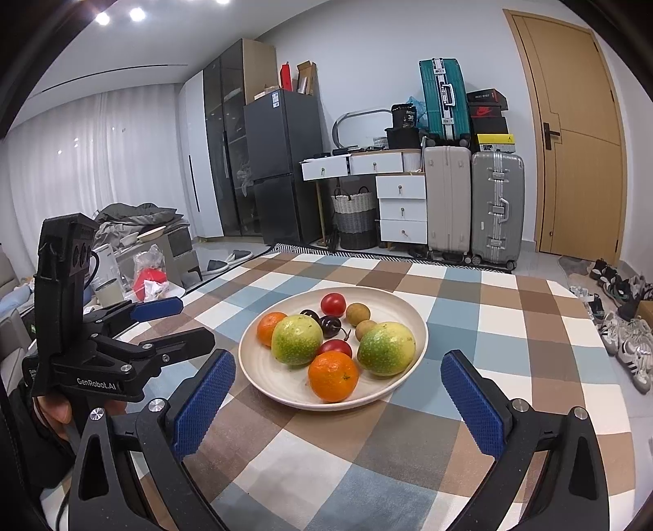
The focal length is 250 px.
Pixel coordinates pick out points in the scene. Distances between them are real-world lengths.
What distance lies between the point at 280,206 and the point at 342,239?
707 mm

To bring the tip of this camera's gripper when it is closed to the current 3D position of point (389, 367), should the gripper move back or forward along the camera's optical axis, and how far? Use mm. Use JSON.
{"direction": "forward", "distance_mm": 90}

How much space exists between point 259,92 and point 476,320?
2.967 metres

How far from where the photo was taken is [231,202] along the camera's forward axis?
2.852 m

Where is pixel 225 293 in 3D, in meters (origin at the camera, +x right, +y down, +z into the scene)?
(-0.234, 0.021, 0.481)

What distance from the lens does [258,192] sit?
7.876 feet

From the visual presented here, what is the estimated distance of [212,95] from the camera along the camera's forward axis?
2.264 metres

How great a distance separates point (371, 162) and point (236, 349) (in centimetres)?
177.4

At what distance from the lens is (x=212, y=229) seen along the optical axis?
329.6 cm

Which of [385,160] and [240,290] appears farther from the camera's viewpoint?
[385,160]

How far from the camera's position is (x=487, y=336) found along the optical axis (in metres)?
0.273

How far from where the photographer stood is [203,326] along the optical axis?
0.372 m

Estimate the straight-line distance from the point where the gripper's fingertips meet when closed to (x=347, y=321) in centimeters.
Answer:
21.1

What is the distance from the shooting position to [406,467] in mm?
151

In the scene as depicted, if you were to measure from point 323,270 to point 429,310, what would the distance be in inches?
10.00

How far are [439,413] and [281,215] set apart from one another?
2401 millimetres

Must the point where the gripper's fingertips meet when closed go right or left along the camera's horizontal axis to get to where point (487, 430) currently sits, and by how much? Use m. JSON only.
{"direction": "right", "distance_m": 0.049}

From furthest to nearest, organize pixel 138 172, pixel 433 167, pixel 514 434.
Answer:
pixel 138 172
pixel 433 167
pixel 514 434

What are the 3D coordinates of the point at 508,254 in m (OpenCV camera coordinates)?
(1.189, -0.199, 1.457)

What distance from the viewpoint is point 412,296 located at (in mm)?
390

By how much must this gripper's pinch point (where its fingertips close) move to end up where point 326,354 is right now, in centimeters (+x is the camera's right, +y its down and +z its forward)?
(-1.2, 2.9, 9.3)

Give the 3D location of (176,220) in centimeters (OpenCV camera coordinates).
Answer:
(-132.9, -51.2, 170.4)

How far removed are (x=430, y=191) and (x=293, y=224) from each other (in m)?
1.309

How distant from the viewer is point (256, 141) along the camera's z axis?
2119 mm

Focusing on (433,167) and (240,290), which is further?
(433,167)

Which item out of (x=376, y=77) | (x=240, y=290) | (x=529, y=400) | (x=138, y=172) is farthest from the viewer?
(x=138, y=172)

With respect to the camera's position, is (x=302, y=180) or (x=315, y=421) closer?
(x=315, y=421)
